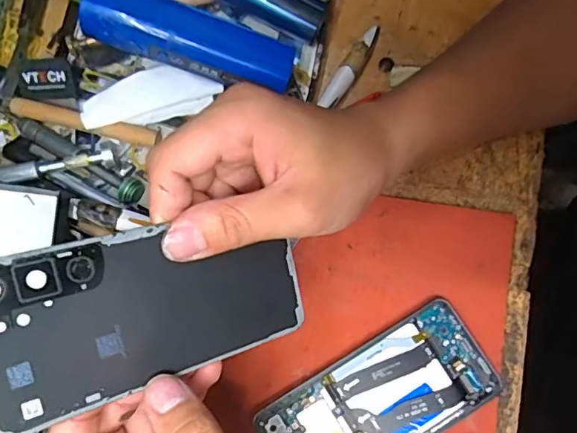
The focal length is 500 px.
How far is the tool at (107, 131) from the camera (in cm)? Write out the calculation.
Edge pixels: (9, 104), (159, 141)
Actual span across the line of sight ~ 10.4 cm
Span in the image = sqrt((159 - 9)**2 + (141 - 104)**2) = 154 px
Depth = focal length * actual span / span in the image = 500 * 10.4 / 154 = 33.8 cm
